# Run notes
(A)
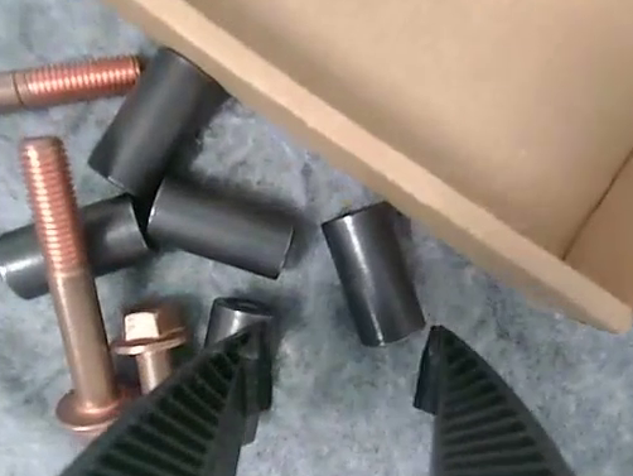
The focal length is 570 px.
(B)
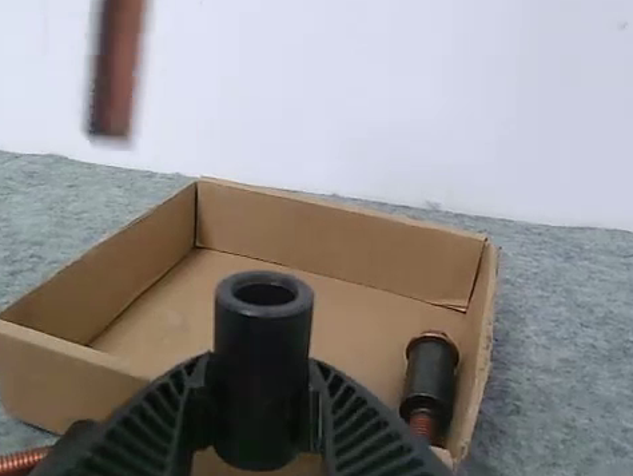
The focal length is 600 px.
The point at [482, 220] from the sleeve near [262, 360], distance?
32.9 cm

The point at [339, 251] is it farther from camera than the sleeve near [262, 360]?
yep

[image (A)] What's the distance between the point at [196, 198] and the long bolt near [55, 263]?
3.6 cm

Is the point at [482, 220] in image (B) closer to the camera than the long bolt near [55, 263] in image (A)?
nope

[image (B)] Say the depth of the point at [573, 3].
36.1 cm

